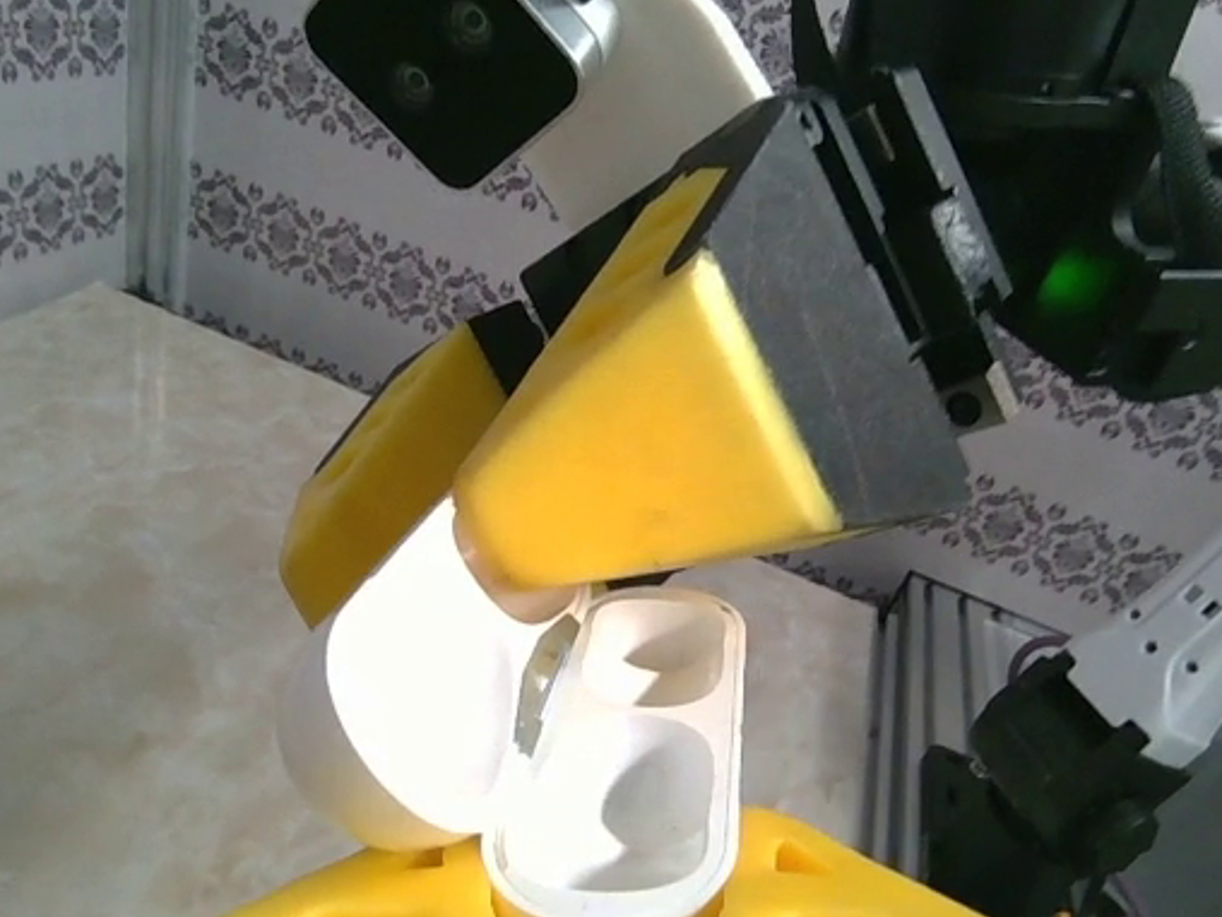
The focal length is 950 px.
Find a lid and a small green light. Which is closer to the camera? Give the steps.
Lid: pixel (402, 737), depth: about 7.3 cm
Small green light: pixel (1081, 280), depth: about 23.0 cm
Compare the depths: 7.3 < 23.0
Answer: lid
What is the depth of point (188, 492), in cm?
62.0
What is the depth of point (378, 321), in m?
0.839
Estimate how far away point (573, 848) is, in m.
0.080
